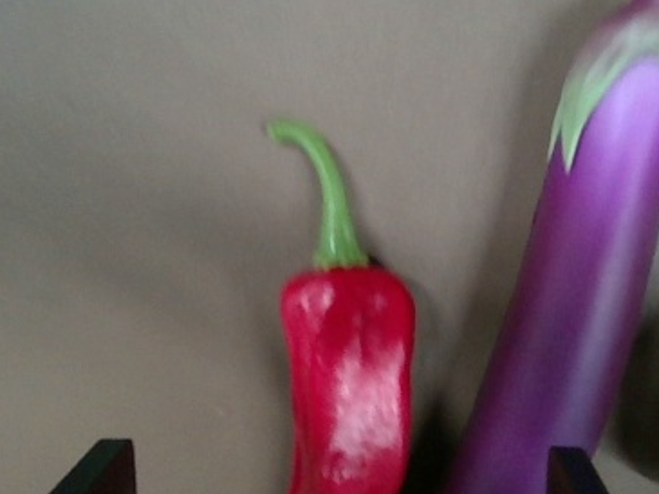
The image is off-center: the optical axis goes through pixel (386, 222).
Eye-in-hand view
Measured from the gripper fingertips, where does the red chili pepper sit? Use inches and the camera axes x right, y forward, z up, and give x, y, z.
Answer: (0.0, 1.6, 1.4)
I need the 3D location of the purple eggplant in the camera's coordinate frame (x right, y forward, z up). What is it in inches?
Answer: (2.5, 7.4, 1.0)
